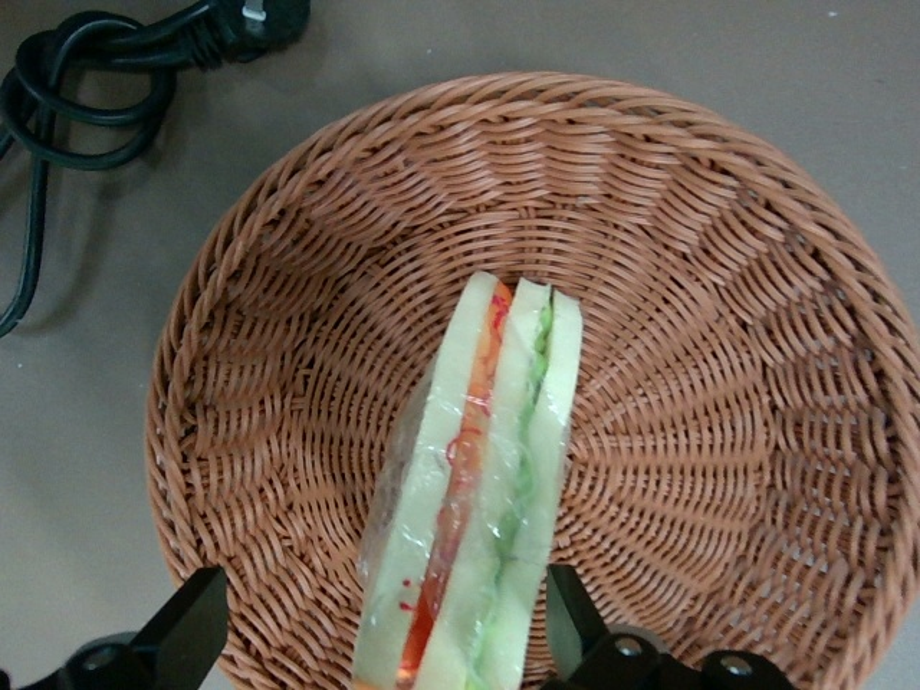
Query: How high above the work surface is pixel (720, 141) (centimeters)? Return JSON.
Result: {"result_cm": 4.5}
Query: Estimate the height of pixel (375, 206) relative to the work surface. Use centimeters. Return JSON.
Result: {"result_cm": 3.3}
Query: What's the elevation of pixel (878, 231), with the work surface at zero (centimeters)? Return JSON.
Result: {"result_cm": 0.0}
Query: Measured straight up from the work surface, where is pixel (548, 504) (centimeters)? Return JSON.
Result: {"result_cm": 7.1}
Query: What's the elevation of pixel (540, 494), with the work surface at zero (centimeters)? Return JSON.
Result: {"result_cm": 7.1}
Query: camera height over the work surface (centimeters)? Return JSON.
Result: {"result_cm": 25.3}
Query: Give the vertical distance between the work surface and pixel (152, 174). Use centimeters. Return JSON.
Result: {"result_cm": 0.0}
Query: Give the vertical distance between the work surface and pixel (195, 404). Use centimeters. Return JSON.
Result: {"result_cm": 5.1}
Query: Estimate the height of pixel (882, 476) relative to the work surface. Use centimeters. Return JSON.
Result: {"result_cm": 3.8}
